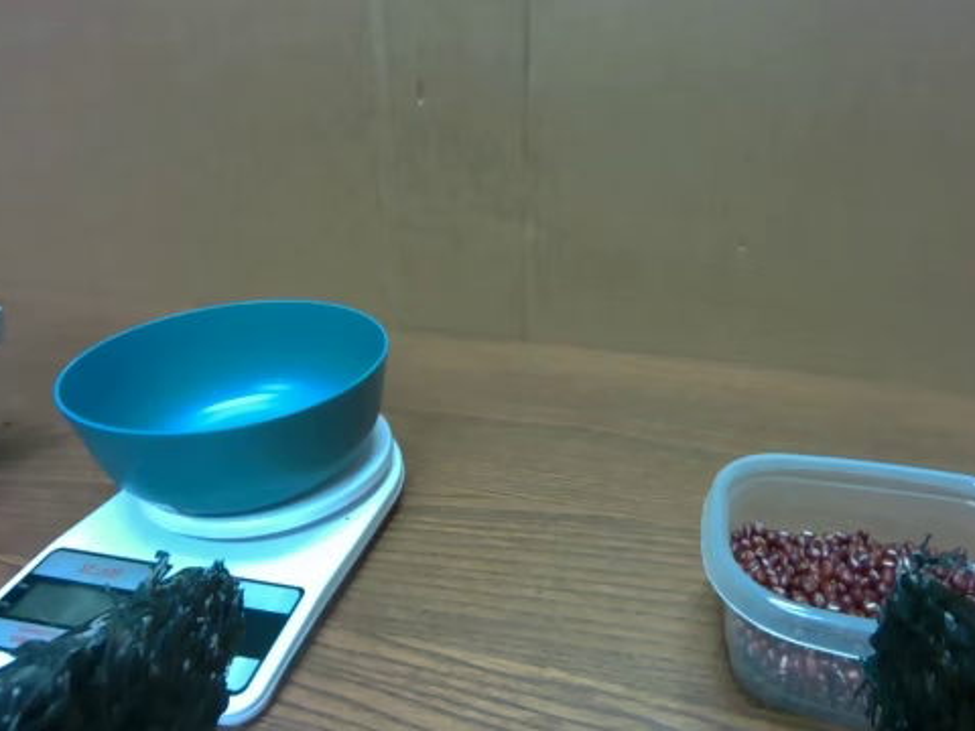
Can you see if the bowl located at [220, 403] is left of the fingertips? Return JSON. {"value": true}
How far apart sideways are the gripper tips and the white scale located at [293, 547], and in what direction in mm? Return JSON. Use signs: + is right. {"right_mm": -142}
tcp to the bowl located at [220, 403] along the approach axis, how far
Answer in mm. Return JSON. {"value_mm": 302}
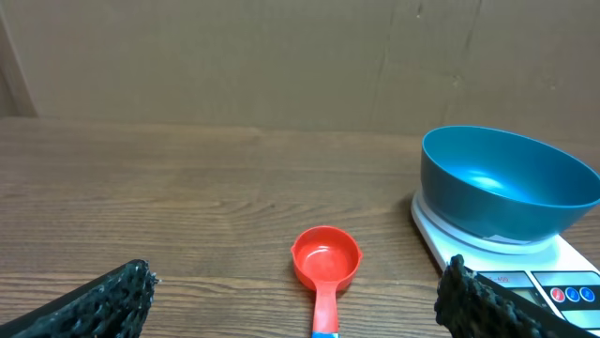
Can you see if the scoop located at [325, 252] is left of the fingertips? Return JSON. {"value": false}
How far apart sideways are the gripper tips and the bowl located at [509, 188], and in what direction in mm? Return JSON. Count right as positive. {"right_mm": 259}
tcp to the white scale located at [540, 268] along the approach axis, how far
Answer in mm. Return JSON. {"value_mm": 152}
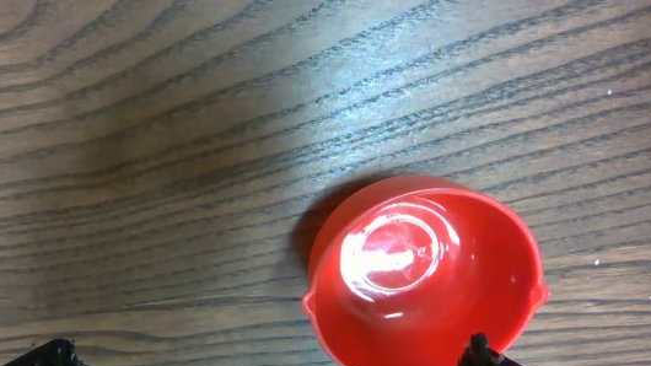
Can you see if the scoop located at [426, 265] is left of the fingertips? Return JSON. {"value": false}
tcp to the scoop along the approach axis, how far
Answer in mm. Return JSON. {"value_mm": 46}
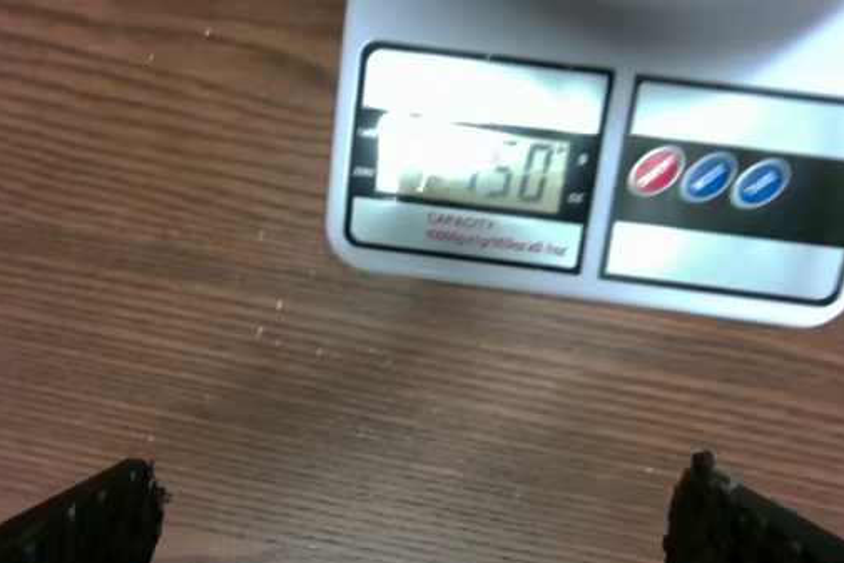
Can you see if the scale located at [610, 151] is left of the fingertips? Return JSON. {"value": false}
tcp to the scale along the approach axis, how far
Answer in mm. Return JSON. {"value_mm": 80}
